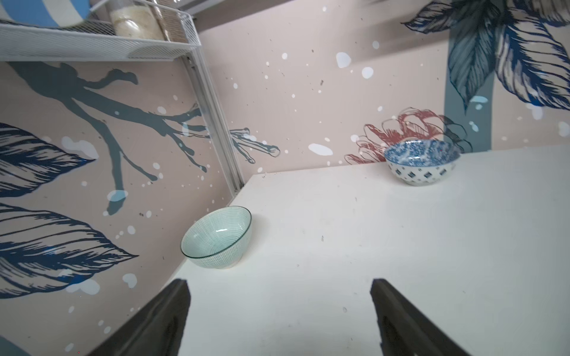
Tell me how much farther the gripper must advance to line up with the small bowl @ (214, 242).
20 cm from the fingertips.

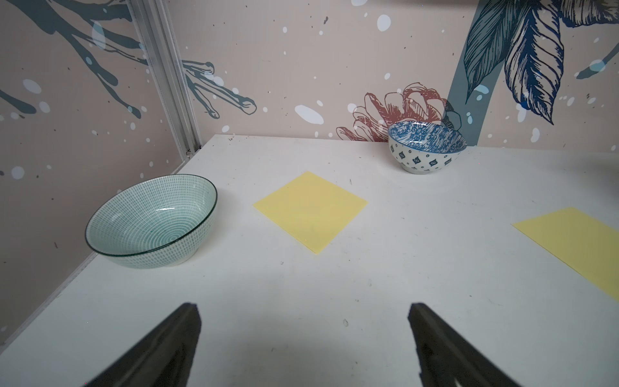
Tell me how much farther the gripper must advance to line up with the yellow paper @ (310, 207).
20 cm from the fingertips.

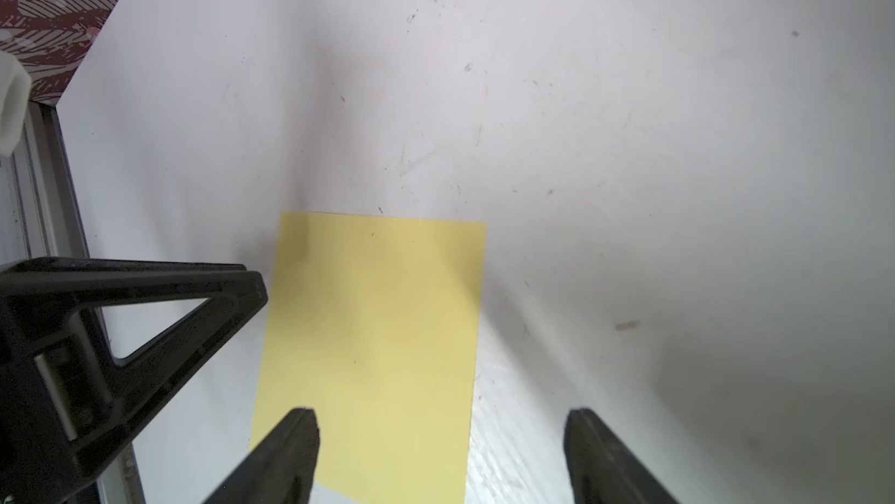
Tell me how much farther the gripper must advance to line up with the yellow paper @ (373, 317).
7 cm from the fingertips.

